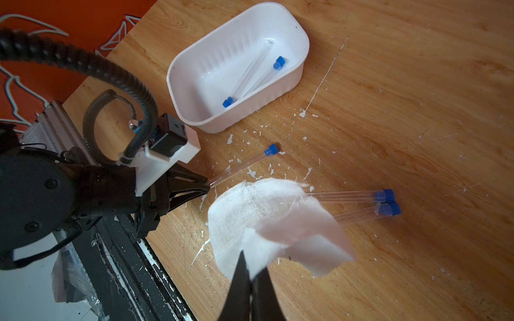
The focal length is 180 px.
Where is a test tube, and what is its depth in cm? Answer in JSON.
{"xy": [272, 149], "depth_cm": 31.3}
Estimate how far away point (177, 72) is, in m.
0.35
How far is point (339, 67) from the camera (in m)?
0.33
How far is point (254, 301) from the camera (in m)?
0.07
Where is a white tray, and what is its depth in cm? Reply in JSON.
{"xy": [206, 70], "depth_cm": 39.1}
